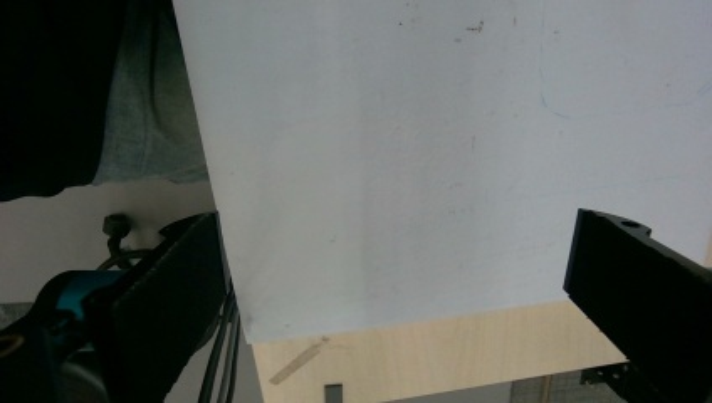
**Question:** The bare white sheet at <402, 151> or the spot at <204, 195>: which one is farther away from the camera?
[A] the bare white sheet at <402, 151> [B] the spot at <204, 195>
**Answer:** B

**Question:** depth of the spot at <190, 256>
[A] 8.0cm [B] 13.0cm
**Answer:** A

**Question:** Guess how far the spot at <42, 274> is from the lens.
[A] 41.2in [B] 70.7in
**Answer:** A

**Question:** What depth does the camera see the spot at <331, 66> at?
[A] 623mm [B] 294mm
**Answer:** B

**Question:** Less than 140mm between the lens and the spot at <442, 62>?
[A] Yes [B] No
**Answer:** B

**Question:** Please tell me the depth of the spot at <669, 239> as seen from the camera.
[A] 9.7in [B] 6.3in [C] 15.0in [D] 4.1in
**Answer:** C

